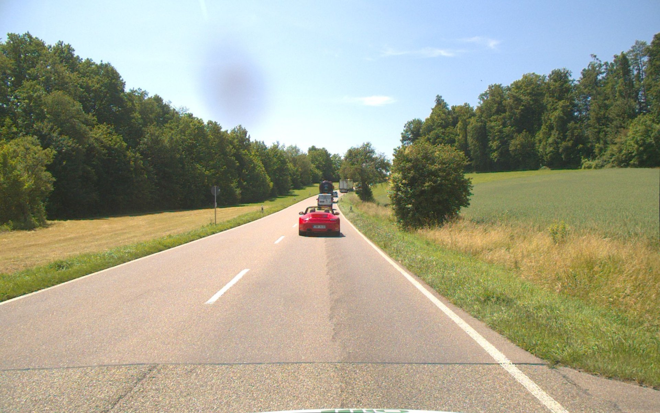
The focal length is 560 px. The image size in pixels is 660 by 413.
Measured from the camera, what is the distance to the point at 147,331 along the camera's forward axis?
6763 mm

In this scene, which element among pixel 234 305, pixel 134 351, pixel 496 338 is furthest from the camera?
pixel 234 305

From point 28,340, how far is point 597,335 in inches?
257

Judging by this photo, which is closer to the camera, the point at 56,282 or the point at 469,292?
the point at 469,292

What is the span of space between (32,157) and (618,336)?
52.6 metres

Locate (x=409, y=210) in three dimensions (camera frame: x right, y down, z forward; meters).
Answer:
(4.57, 0.44, 34.23)

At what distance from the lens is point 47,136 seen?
244ft

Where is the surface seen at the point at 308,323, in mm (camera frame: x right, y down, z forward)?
(-351, 1467, 7118)

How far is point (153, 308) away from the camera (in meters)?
8.31

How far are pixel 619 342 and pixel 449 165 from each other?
3023 cm

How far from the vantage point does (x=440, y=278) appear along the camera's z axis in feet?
34.3

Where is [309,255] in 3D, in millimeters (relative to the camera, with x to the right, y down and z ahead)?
(-745, 1446, 16133)

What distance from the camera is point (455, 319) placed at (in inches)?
290

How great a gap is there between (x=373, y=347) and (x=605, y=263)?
9.64m

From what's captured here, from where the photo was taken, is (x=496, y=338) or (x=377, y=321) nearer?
(x=496, y=338)

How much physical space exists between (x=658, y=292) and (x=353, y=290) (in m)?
5.44

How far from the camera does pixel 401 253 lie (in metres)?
15.7

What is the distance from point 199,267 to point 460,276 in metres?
6.54

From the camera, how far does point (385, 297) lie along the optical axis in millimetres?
9112

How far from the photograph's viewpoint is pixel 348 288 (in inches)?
396

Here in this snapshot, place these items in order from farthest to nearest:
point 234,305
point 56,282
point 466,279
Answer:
1. point 56,282
2. point 466,279
3. point 234,305

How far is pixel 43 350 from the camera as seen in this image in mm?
6054

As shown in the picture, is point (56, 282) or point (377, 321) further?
point (56, 282)
